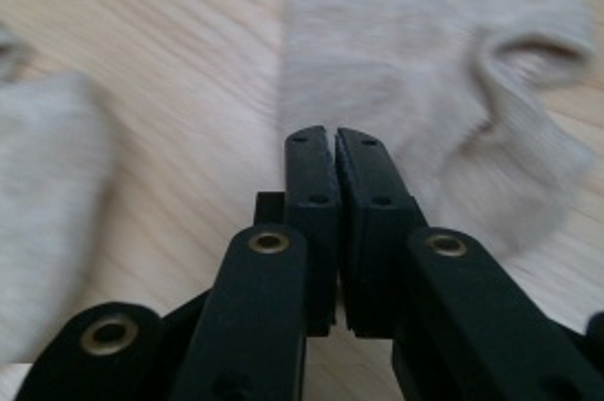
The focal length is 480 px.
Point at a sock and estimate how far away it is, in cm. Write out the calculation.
Location: (437, 23)
Edges: (283, 71), (585, 71)
Size in the image = 585 - 283 = 302 px
True size ≈ 8.3 cm
Depth = focal length · true size / size in the image = 480 · 8.3 / 302 = 13.2 cm
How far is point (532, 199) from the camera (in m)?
0.12
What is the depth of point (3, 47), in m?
0.13
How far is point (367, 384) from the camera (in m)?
0.10
